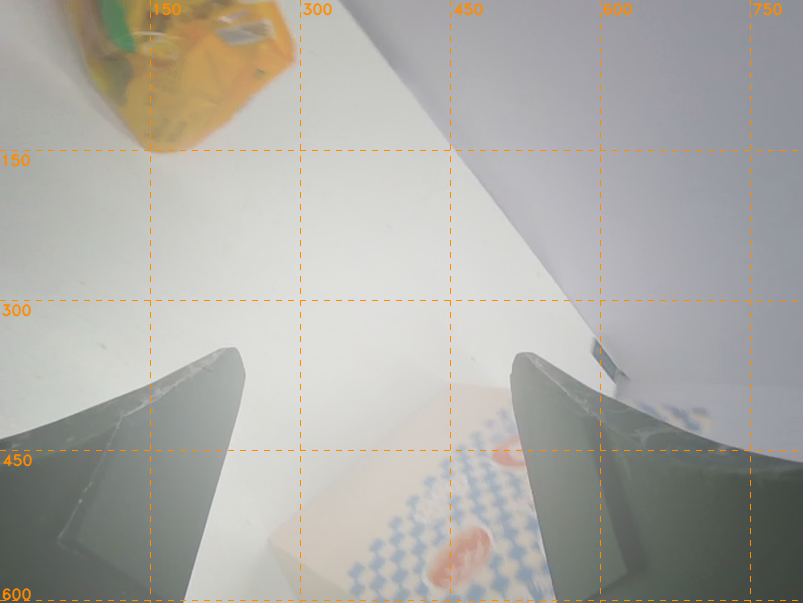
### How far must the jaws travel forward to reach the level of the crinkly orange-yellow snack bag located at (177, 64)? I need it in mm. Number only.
242

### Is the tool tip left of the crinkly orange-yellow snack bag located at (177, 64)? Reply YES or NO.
NO

